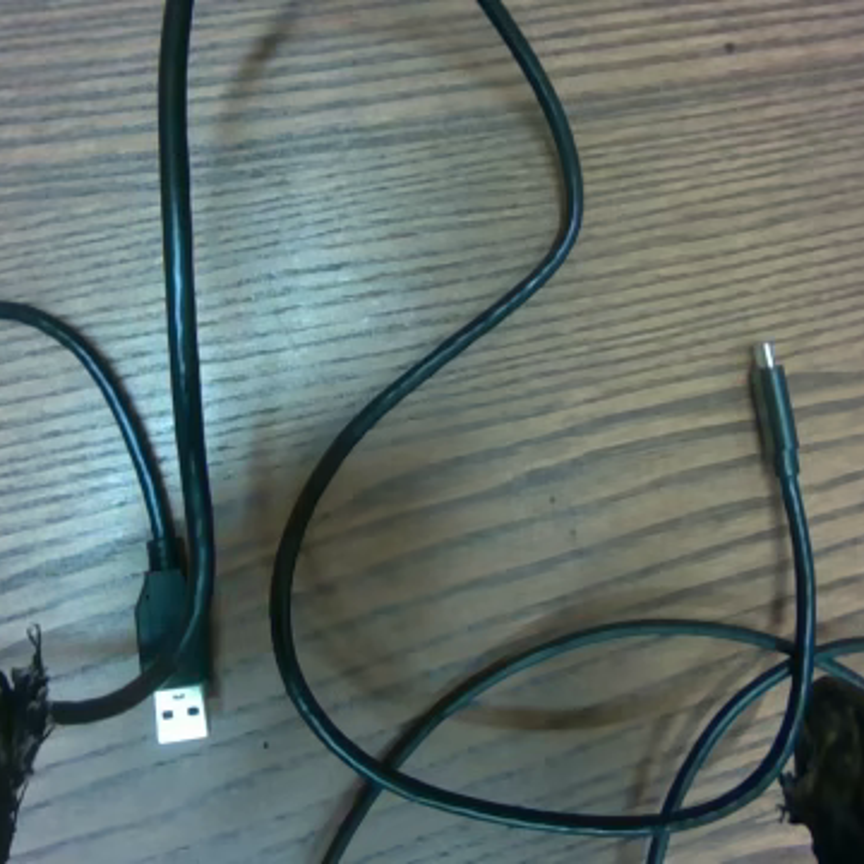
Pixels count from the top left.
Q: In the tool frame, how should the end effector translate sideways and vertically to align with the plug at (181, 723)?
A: 5.8 cm left, 6.9 cm down
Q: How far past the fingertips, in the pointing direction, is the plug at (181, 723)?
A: 6.7 cm
